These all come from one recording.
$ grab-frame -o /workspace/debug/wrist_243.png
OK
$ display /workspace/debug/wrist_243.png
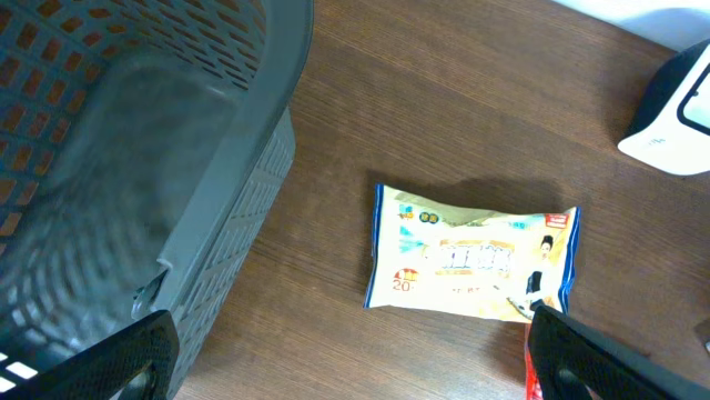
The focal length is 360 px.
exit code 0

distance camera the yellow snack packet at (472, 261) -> 383mm, roughly.
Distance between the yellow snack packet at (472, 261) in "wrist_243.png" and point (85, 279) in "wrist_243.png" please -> That's roughly 422mm.
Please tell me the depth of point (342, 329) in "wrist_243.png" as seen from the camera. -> I'd estimate 418mm.
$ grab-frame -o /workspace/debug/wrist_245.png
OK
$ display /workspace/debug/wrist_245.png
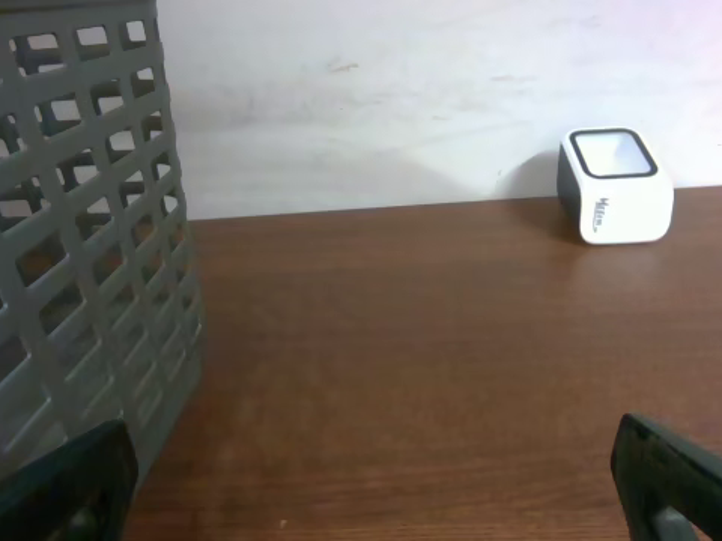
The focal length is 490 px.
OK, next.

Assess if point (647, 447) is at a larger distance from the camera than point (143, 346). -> no
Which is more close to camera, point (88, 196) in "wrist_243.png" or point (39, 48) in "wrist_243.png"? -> That's point (39, 48) in "wrist_243.png".
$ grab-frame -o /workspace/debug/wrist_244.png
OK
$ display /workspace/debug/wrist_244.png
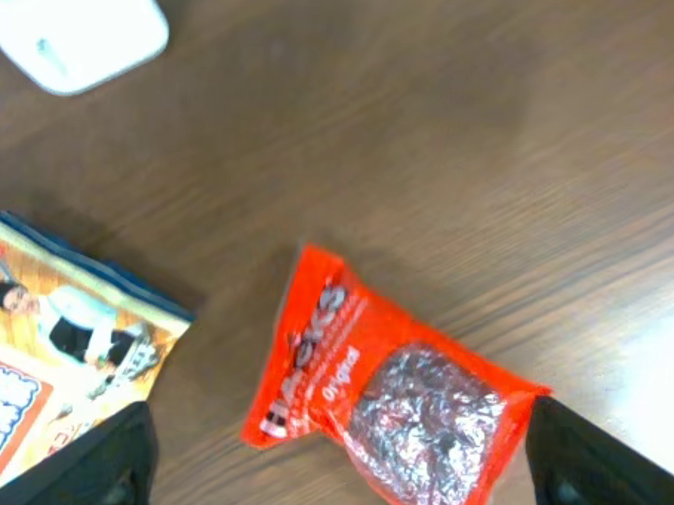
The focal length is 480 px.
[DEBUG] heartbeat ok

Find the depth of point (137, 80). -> It's 322mm away.
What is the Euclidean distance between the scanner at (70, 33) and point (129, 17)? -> 35mm or so.
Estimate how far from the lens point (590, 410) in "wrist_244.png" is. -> Roughly 275mm.
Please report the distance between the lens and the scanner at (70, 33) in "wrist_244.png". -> Close to 284mm.
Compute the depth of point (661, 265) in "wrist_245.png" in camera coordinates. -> 453mm or so.
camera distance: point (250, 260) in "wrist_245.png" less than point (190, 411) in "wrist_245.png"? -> no
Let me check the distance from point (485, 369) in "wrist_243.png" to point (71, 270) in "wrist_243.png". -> I'd say 479mm.
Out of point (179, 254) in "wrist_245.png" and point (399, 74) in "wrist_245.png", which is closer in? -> Point (179, 254) in "wrist_245.png".
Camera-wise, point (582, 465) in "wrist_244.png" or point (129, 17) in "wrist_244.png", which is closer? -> Point (582, 465) in "wrist_244.png" is closer.
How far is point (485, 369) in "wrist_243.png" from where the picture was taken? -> Somewhere near 416mm.
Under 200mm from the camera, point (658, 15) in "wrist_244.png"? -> no
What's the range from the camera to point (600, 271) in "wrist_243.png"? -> It's roughly 420mm from the lens.
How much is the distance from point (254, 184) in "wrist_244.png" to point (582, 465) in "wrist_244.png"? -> Close to 262mm.
